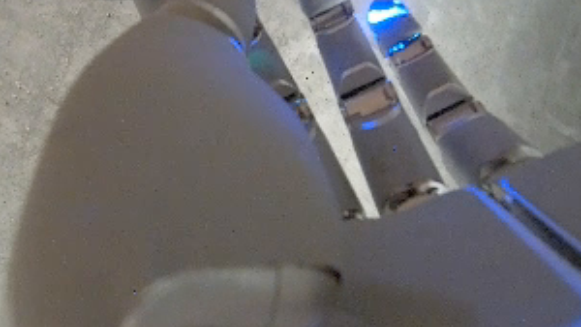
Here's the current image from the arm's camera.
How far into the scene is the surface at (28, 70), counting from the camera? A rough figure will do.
678 mm.
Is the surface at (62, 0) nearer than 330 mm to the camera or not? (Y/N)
N.
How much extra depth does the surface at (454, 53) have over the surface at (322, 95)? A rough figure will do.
145 mm.
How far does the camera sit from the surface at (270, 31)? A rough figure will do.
844 mm.
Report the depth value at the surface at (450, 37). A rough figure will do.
1047 mm.
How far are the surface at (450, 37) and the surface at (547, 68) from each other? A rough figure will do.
340 mm.
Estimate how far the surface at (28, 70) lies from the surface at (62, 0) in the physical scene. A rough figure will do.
128 mm.
